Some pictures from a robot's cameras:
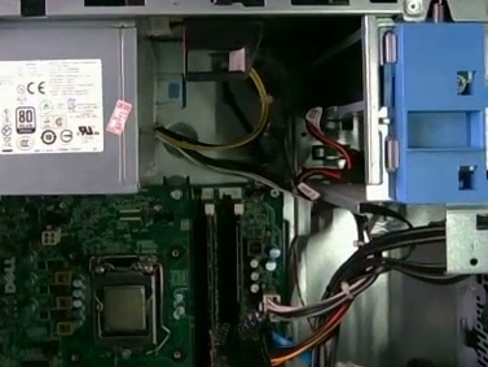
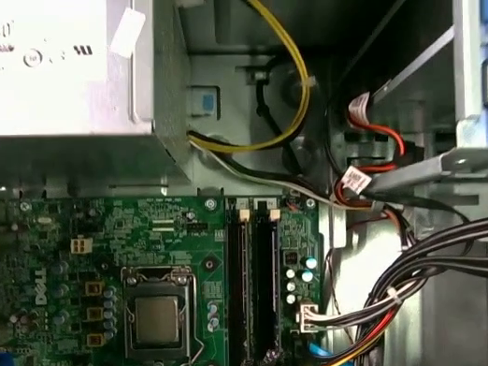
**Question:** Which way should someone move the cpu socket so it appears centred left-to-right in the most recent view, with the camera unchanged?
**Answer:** Right

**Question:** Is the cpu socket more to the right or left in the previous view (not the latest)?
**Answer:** Left

